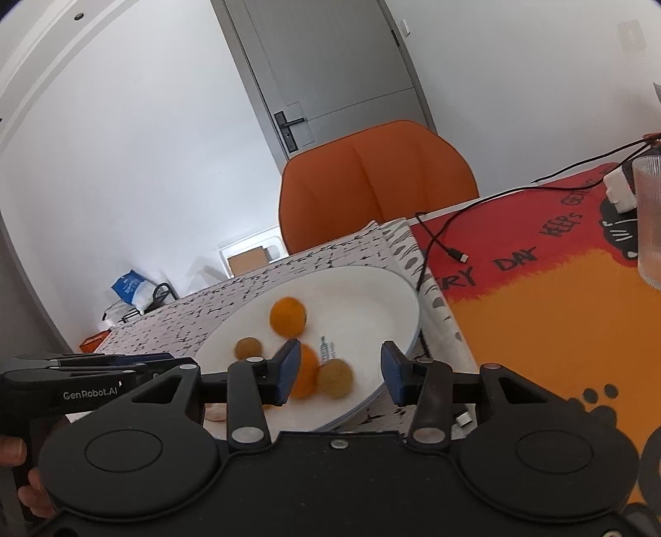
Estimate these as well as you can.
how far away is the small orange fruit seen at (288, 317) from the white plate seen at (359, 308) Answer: Roughly 2.6 inches.
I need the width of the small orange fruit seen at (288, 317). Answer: I'd put it at 1.4 inches.
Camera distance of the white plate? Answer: About 11.1 inches from the camera.
